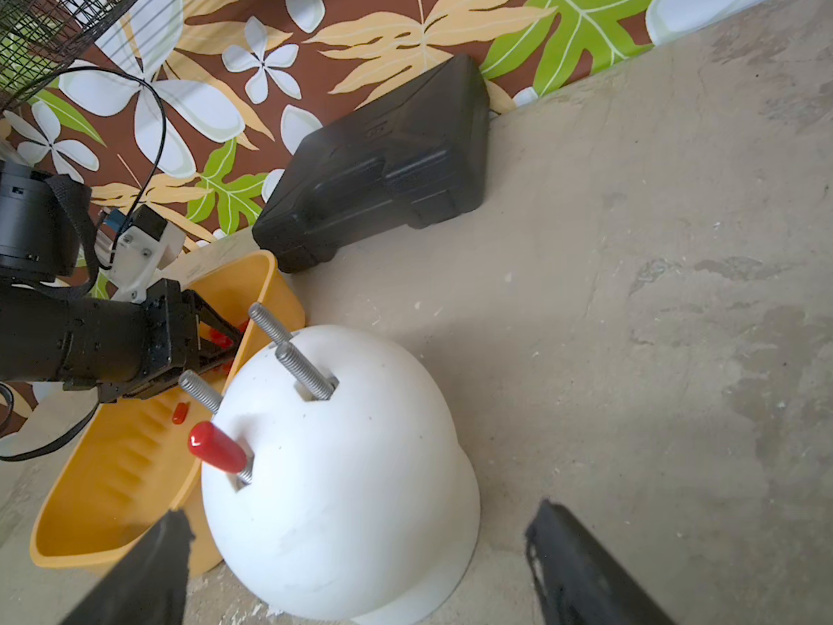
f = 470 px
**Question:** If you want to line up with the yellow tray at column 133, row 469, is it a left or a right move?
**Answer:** Left.

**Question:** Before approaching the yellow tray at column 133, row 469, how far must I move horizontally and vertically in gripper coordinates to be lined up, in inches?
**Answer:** Left: 7.6 inches / down: 8.9 inches.

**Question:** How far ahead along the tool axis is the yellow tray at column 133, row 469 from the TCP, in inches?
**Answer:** 8.6 inches.

